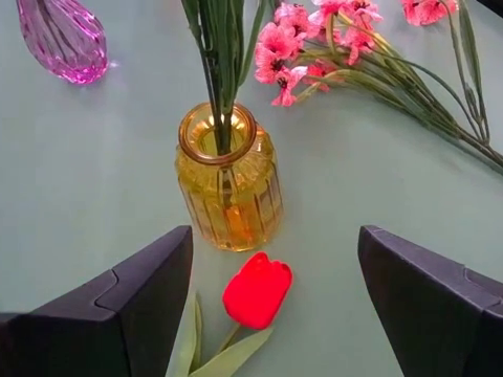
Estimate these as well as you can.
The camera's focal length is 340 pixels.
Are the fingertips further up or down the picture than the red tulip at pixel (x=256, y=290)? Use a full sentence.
In the picture, the fingertips appear further up.
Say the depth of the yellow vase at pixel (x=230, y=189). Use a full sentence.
The photo places the yellow vase at pixel (x=230, y=189) at a depth of 176 millimeters.
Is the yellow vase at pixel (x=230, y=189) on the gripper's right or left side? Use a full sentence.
With the gripper as reference, the yellow vase at pixel (x=230, y=189) sits to the left.
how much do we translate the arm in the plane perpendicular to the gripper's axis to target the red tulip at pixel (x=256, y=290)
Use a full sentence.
To center the red tulip at pixel (x=256, y=290) on the tool axis, the gripper moves 8 millimeters left and 84 millimeters down.
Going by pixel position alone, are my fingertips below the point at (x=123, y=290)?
No.
